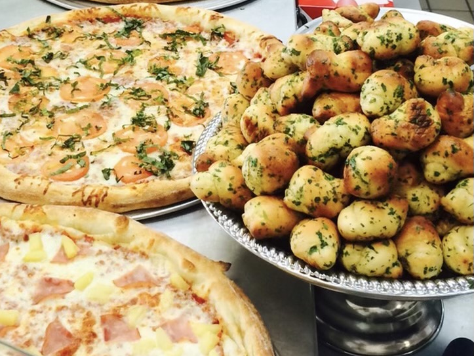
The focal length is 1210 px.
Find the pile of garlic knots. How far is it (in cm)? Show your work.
Pixel: (354, 146)
Opposite edges: (197, 164), (473, 129)
Span in pixels = √((473 - 197)² + (164 - 129)²) = 278 px
True span ≈ 30.8 cm
Distance from the camera = focal length · true span / span in pixels = 1210 · 30.8 / 278 = 134.1 cm
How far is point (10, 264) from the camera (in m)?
1.44
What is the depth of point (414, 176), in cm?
134.0
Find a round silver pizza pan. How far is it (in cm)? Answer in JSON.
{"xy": [202, 3], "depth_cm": 190.0}
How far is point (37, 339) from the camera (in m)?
1.37
